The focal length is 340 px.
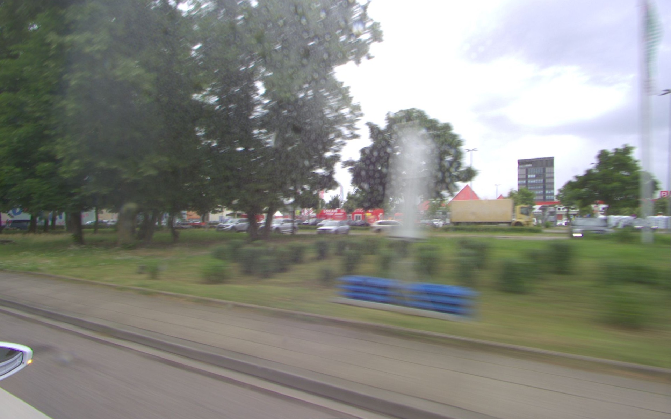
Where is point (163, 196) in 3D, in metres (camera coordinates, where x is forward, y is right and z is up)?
(17.81, -8.96, 0.98)

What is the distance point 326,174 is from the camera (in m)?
27.3

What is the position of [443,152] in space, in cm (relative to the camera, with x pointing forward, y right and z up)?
(2090, 654, 374)

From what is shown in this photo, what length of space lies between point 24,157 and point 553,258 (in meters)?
22.9

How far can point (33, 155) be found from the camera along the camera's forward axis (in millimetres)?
18848

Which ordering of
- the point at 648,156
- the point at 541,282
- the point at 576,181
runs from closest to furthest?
the point at 541,282 → the point at 648,156 → the point at 576,181

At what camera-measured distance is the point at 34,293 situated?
6903 mm

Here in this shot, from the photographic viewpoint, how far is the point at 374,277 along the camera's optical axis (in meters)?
8.86

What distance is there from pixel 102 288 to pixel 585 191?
37.9 metres

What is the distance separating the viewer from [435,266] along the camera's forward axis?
314 inches

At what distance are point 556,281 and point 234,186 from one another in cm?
1603

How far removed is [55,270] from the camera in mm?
9082

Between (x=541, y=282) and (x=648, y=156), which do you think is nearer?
(x=541, y=282)

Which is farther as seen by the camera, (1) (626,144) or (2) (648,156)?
(1) (626,144)

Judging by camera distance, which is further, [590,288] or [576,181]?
[576,181]

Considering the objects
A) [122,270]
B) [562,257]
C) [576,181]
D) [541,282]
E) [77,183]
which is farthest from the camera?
[576,181]

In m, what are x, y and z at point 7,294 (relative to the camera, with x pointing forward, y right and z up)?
(6.93, -6.64, -1.52)

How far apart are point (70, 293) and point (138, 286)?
4.18 feet

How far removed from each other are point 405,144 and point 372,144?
91.2 inches

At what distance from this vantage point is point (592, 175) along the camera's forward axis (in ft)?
105

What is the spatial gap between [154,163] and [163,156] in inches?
48.5

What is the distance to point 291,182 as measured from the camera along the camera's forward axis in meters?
20.0

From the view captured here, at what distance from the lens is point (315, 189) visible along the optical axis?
30.3 m
